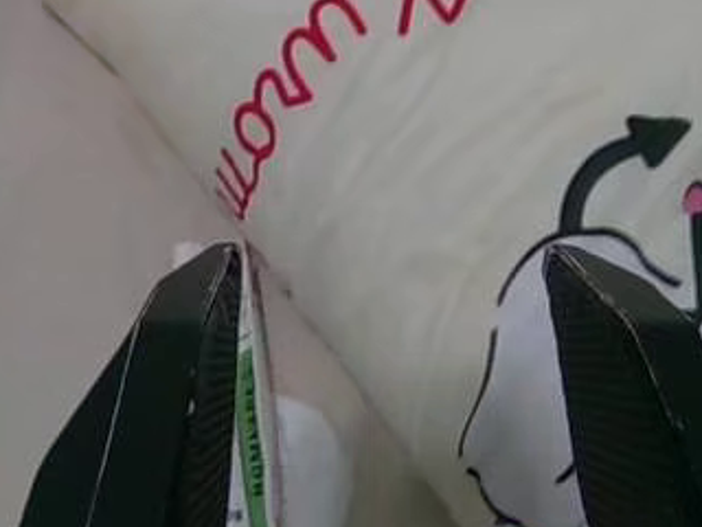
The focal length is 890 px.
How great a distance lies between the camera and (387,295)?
11.51 inches

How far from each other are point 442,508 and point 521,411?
2.99 inches

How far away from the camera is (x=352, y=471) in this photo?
33.0cm

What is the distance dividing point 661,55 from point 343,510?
0.613ft

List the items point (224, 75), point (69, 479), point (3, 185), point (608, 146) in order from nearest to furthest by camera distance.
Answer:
point (69, 479) < point (608, 146) < point (224, 75) < point (3, 185)

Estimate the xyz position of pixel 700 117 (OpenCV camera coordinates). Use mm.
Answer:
(107, -45, 271)

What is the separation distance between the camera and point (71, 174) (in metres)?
0.389

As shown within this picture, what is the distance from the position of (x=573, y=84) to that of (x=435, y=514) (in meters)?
0.157

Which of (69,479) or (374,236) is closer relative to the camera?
(69,479)

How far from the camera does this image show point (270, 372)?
0.338 meters

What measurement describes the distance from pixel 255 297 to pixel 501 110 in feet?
0.412

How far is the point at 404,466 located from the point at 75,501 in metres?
0.268

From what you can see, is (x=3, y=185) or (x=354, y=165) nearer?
(x=354, y=165)

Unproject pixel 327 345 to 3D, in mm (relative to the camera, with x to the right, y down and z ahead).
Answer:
(-8, 31, 351)

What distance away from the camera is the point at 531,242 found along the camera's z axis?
10.65 inches

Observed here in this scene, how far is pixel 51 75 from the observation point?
1.352 feet

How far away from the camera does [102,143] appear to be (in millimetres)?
396

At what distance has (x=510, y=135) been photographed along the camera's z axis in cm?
28.0

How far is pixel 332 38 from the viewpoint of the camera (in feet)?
1.002

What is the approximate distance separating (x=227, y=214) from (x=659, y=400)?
1.013 ft

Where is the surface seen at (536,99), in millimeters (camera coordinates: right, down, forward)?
(60, -52, 281)

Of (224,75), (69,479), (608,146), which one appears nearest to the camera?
(69,479)

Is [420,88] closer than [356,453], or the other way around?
[420,88]
